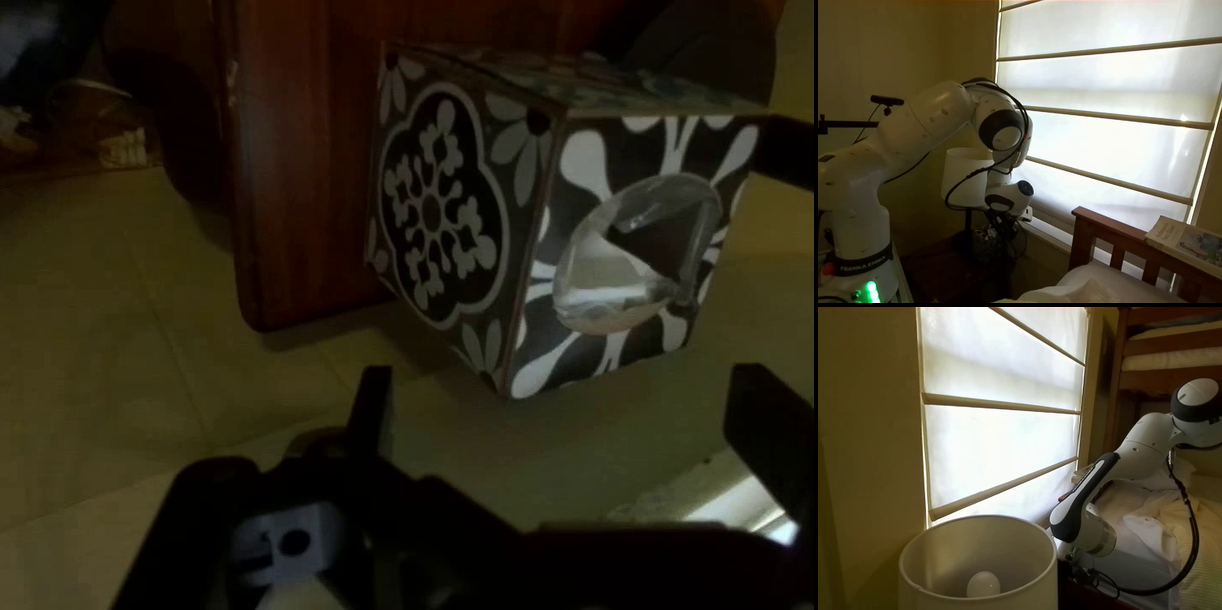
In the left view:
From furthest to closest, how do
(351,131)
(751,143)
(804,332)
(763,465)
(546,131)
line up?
(804,332) > (351,131) > (751,143) > (546,131) > (763,465)

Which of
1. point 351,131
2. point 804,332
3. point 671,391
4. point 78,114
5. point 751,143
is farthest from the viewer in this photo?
point 78,114

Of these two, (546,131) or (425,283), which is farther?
(425,283)

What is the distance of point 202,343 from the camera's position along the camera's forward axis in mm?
433

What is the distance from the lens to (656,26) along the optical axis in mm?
312

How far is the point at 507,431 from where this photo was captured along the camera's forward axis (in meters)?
0.313

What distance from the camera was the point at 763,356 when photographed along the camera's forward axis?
0.365 m

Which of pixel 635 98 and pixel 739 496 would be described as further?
pixel 739 496

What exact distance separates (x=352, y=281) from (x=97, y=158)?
51.7 cm

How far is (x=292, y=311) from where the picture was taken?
330 millimetres

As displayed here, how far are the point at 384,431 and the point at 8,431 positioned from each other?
1.013ft

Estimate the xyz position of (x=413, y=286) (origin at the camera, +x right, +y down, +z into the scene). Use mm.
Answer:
(3, -9, 287)

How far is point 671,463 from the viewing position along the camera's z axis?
0.954 ft

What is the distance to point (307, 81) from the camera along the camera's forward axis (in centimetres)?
27.3

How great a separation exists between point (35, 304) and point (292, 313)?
24.8 centimetres

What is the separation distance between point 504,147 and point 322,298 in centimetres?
15.3

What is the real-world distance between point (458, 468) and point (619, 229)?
133 mm

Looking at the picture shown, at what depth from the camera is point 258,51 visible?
0.847 feet

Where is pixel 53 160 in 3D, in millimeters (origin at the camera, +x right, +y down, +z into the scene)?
(-382, -158, 702)

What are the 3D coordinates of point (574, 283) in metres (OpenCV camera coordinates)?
(0.061, -0.008, 0.223)

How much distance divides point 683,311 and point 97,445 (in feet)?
1.014

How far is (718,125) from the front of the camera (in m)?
0.223

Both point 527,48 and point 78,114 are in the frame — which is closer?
point 527,48
